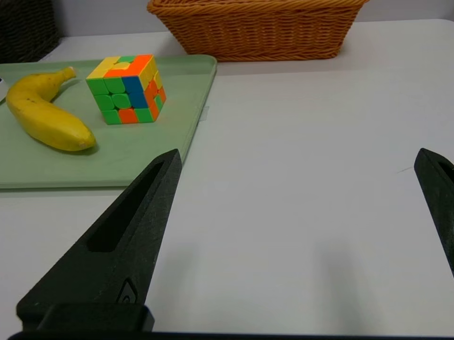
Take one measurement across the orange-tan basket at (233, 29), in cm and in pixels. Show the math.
Real size ≈ 24.2 cm
Edges: (170, 30), (348, 30)
Apparent size = 348 - 170 = 178 px
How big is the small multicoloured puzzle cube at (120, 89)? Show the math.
Real size ≈ 7.4 cm
Edges: (91, 92), (163, 87)
Apparent size = √((163 - 91)² + (92 - 87)²) = 72 px
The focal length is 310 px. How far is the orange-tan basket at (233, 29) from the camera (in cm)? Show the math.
Distance from the camera = focal length · real size / apparent size = 310 · 24.2 / 178 = 42.1 cm
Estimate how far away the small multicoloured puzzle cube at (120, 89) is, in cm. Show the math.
Distance from the camera = focal length · real size / apparent size = 310 · 7.4 / 72 = 31.9 cm
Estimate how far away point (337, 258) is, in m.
0.204
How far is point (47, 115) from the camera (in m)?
0.296
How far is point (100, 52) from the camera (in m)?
0.527
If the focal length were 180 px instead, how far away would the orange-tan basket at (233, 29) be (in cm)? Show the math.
Distance from the camera = focal length · real size / apparent size = 180 · 24.2 / 178 = 24.5 cm
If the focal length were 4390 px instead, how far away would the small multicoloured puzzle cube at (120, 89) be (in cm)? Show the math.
Distance from the camera = focal length · real size / apparent size = 4390 · 7.4 / 72 = 451.2 cm
